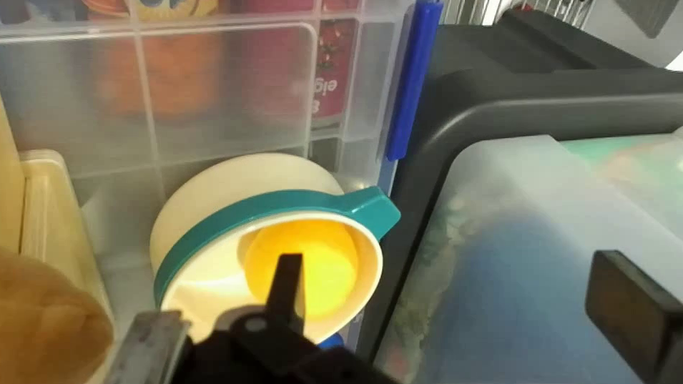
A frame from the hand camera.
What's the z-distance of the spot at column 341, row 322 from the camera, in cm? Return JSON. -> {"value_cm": 32.3}
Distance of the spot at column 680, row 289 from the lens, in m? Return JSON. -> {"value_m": 0.299}
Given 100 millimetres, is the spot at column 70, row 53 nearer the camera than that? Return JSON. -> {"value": false}
